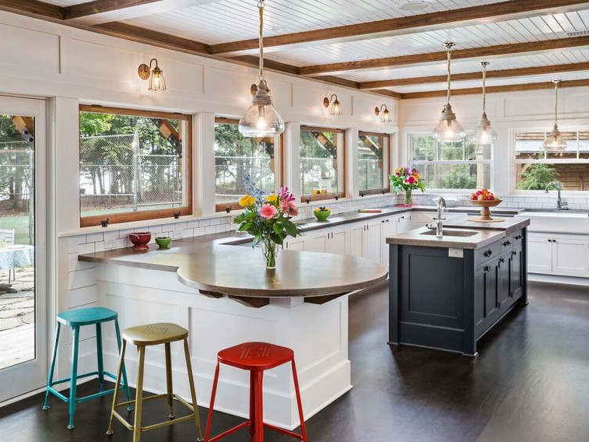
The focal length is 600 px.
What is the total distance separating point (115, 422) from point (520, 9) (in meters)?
3.77

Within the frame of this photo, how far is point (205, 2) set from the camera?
3.68m

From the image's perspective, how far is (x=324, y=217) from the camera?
674 cm

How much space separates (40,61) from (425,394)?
134 inches

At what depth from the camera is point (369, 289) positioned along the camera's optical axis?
7.41 meters

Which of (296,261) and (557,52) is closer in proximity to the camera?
(296,261)

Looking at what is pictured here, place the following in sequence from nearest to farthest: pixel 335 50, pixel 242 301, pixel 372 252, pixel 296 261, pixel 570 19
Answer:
pixel 242 301 → pixel 296 261 → pixel 570 19 → pixel 335 50 → pixel 372 252

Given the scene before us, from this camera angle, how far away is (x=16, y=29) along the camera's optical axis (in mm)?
3861

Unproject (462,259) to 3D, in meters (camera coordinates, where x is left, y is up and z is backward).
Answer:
(-1.35, -0.31, -4.80)

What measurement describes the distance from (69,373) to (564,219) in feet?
19.8

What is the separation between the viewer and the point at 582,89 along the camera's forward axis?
7.91m

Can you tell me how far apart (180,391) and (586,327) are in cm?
388

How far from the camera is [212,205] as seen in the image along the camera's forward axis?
222 inches

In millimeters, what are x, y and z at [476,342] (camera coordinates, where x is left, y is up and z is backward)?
(-1515, -1006, -4966)

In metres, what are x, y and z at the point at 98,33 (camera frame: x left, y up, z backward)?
(1.44, 1.37, -4.40)

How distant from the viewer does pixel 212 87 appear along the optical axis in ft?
18.0

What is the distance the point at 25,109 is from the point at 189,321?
179 cm

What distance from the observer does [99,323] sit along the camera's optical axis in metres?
3.88

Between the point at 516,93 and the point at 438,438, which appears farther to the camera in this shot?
the point at 516,93

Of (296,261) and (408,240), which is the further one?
(408,240)

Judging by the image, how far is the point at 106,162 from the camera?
15.6ft

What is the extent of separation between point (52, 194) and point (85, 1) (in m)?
1.33

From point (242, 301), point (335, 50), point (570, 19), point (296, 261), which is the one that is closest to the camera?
point (242, 301)
